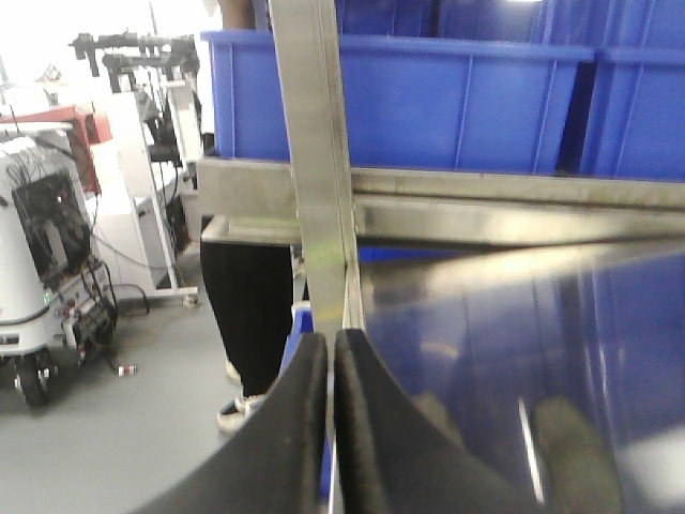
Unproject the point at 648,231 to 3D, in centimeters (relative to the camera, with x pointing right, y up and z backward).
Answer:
(37.6, 0.0, -61.9)

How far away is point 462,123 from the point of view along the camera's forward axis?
66.1 cm

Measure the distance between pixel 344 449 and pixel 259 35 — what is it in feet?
1.95

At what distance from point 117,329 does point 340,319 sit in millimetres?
1728

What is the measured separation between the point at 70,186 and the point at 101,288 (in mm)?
398

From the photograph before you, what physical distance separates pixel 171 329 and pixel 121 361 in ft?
0.78

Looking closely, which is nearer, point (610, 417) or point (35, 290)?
point (610, 417)

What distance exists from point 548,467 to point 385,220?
35.0cm

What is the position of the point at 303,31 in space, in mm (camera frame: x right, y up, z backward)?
(-22, 208, -552)

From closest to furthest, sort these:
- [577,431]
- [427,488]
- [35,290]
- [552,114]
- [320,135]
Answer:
[427,488] → [577,431] → [320,135] → [552,114] → [35,290]

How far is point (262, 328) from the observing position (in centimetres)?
148.8

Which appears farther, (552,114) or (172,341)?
(172,341)

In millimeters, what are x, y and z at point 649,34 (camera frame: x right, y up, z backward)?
(378, 229, -618)

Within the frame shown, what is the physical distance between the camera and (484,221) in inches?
24.58

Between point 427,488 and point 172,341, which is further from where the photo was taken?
point 172,341

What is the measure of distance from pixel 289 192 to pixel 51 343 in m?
1.50

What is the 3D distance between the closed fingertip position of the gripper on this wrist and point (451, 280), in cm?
47.0

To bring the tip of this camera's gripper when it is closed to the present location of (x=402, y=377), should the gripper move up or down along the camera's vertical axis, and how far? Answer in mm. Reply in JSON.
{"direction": "down", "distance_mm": 86}

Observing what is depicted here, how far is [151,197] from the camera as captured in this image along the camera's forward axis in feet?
7.12

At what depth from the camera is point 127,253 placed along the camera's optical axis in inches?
83.94

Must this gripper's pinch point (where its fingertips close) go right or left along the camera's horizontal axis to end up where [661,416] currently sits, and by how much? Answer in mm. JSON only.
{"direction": "right", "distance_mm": 224}

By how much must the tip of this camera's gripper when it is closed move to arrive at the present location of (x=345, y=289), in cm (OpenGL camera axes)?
(2.4, -4.1, -53.2)

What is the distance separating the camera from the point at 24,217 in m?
1.60

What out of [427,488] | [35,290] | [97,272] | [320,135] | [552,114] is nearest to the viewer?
[427,488]

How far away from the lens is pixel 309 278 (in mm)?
641

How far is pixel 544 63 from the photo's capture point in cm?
62.7

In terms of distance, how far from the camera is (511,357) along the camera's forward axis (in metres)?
0.43
